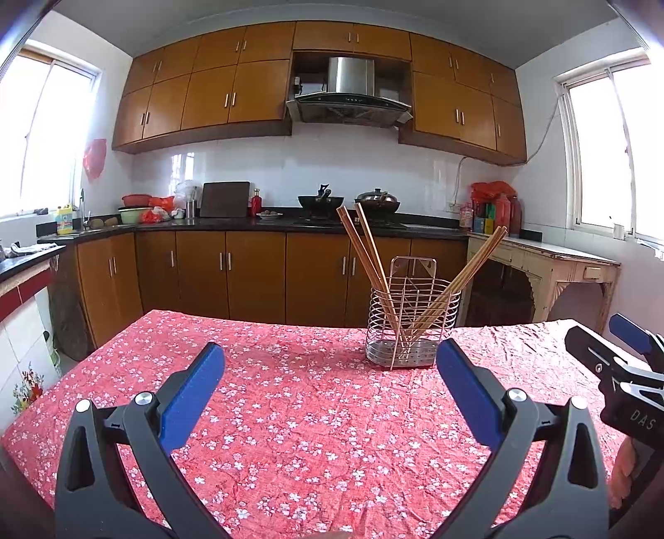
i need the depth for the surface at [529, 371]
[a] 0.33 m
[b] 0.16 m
[a]
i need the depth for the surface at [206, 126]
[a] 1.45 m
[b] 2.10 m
[a]
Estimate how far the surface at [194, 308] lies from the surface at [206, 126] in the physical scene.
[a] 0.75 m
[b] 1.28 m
[b]
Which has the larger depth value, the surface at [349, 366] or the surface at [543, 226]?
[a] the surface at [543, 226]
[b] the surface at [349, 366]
[a]
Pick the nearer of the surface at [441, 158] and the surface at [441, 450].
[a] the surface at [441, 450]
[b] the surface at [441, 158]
[a]
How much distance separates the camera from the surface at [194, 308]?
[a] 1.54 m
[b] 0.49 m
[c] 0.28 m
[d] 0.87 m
[a]
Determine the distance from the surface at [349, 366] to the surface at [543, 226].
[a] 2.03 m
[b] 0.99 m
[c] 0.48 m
[a]
